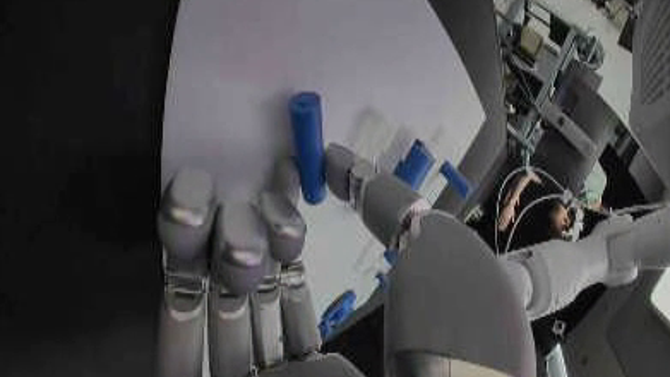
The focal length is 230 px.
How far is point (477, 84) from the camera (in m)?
0.216
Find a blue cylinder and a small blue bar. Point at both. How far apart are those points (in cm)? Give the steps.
Blue cylinder: at (304, 108), depth ≈ 9.8 cm
Small blue bar: at (456, 180), depth ≈ 24.5 cm
Gap across the image ≈ 16.7 cm
Depth gap = 24.5 - 9.8 = 14.7 cm
Distance = sqrt(gap across the image^2 + depth gap^2) = sqrt(16.7^2 + 14.7^2) = 22.2 cm
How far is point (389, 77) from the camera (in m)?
0.132
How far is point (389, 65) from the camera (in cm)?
12.5
